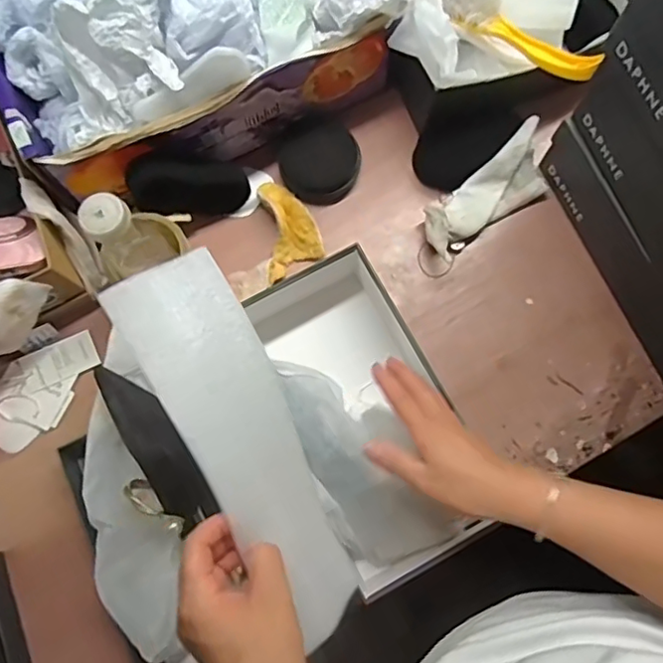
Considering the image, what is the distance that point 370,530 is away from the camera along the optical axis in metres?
0.579

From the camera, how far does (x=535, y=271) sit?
0.673 m

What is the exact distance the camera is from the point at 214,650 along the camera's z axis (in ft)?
1.143

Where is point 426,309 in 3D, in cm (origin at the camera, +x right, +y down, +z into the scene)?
(10.8, -2.5, 66.2)

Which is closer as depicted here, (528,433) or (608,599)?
(608,599)

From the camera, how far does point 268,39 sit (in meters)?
0.586

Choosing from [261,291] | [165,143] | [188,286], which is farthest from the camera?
[261,291]

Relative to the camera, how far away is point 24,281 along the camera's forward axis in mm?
560

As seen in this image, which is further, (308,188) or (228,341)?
(308,188)

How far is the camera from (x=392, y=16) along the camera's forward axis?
55.9cm

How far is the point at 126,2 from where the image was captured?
0.515 m

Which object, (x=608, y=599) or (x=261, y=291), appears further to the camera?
(x=261, y=291)

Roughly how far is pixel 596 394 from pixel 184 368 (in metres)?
0.451

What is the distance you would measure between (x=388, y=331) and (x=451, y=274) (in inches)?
3.99

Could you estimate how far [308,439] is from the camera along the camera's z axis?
56.1 cm

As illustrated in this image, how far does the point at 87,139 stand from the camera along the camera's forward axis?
562mm

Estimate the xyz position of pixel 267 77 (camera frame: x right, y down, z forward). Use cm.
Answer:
(-6.3, -25.3, 58.0)

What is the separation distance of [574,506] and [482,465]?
2.71 inches

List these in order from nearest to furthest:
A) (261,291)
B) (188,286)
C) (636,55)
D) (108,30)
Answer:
(188,286) < (636,55) < (108,30) < (261,291)

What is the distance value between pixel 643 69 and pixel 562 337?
0.933ft

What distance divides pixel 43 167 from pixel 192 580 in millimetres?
405

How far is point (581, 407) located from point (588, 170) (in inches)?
9.80

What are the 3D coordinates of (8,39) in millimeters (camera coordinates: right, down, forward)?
(-310, -280, 560)
